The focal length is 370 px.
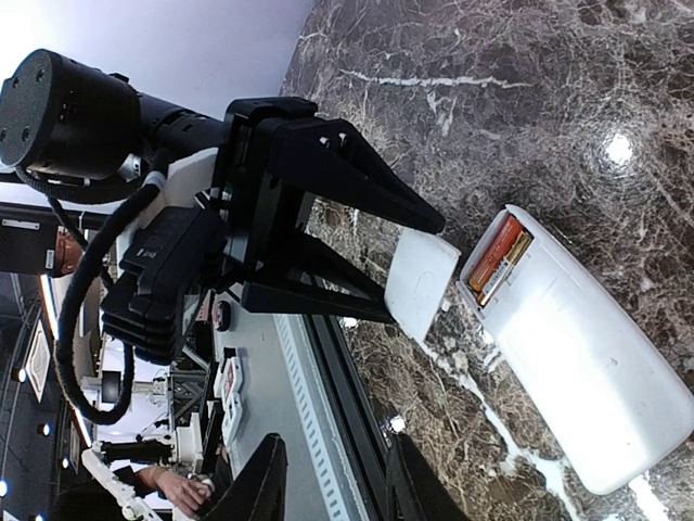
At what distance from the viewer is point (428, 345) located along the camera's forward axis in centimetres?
22.5

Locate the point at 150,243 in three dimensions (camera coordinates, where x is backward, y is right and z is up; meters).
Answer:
(-0.103, -0.057, 0.005)

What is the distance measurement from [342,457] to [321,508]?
0.267 feet

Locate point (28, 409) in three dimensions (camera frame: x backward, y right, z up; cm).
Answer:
(-362.3, -424.9, -204.4)

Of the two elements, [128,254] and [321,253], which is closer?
[128,254]

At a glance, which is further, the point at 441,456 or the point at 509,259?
the point at 441,456

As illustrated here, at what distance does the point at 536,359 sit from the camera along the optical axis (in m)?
0.14

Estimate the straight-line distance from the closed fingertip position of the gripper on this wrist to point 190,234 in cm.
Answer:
7.9

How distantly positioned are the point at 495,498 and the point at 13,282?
19.350ft

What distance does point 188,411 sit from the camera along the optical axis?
121.76 inches

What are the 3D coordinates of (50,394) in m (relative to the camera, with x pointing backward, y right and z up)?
(-4.252, -4.358, -2.024)

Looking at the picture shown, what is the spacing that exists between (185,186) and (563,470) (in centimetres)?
20.6

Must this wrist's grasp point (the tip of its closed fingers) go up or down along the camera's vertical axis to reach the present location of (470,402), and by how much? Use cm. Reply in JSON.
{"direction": "down", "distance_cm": 2.6}

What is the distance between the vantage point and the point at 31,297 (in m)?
4.31

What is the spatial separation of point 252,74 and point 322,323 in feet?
1.70

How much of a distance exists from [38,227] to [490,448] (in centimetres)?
110.7

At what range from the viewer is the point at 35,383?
3.80 metres

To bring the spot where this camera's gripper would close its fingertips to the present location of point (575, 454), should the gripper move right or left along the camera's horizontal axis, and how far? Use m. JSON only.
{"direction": "right", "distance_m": 0.092}

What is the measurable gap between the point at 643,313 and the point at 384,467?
0.682 ft

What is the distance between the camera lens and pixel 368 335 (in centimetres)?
28.8

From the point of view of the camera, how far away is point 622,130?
0.397ft

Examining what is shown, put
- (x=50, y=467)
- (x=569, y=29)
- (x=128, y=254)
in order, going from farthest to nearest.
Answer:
(x=50, y=467) > (x=569, y=29) > (x=128, y=254)

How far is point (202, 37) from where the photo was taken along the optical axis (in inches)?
22.07

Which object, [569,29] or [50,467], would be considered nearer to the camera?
[569,29]

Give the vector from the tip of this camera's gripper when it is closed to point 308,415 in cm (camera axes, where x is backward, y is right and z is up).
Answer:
(-26.7, -2.9, -10.6)

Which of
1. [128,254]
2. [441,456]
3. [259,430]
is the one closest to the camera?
[128,254]

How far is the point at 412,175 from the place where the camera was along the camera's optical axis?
0.850 ft
